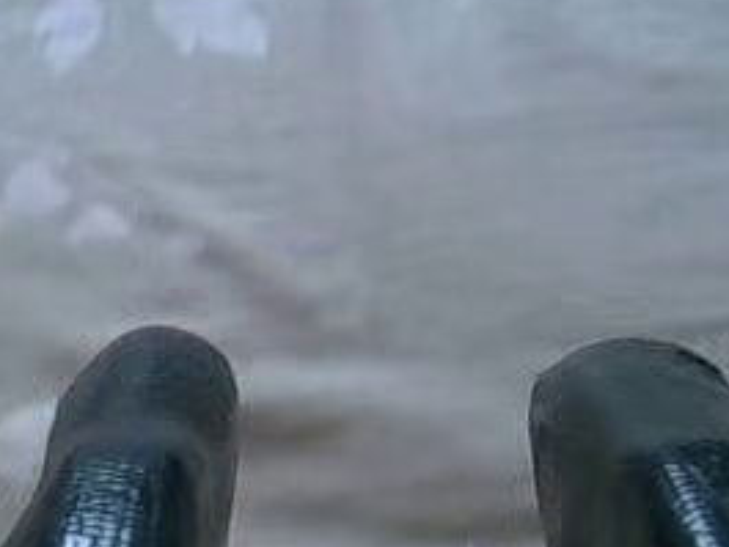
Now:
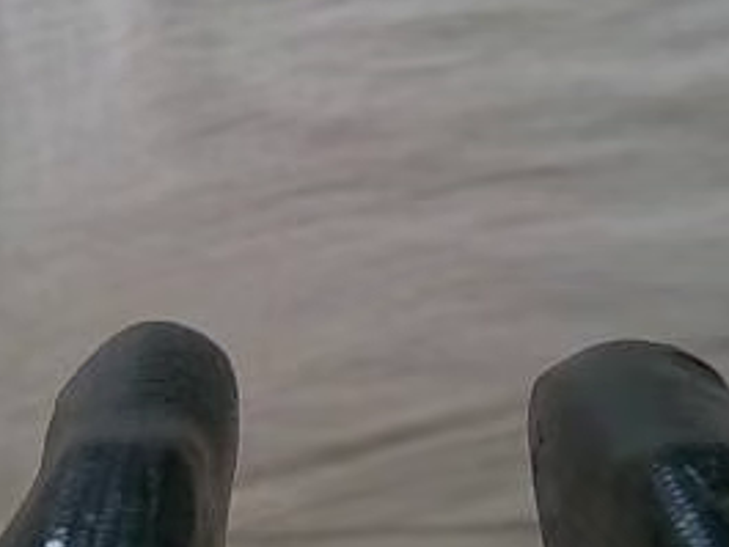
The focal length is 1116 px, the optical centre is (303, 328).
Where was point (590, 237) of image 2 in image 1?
out of view
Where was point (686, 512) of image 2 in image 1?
on the gripper
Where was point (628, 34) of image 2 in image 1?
out of view
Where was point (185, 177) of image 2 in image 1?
[530, 101]
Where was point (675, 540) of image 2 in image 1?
on the gripper
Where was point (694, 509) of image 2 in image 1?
on the gripper
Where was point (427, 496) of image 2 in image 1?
out of view
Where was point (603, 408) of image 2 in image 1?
on the gripper
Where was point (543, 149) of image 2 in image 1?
out of view
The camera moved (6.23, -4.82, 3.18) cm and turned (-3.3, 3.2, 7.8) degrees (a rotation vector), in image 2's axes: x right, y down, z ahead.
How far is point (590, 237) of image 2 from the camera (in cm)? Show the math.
Match in image 1: out of view, so can't triangulate
Depth ≈ 24.2 cm
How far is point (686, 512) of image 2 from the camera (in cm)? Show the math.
Match in image 1: it moves with the camera, so can't triangulate
Depth ≈ 6.7 cm
